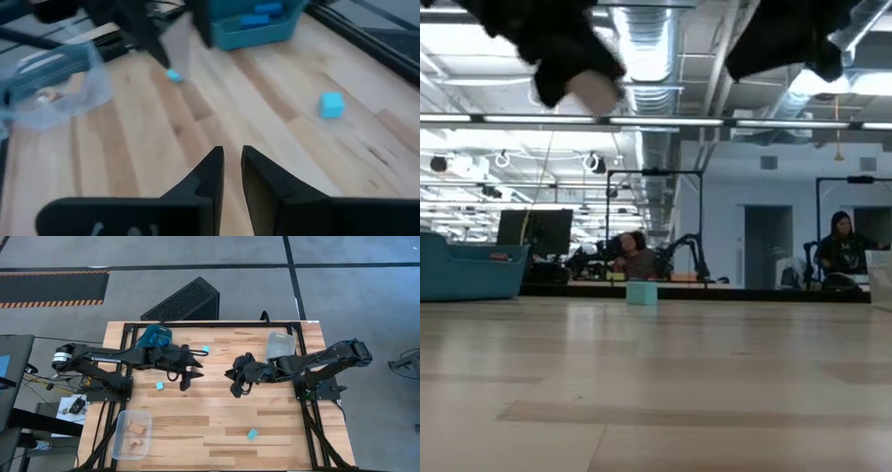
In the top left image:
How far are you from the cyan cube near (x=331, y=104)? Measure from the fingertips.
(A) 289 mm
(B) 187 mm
A

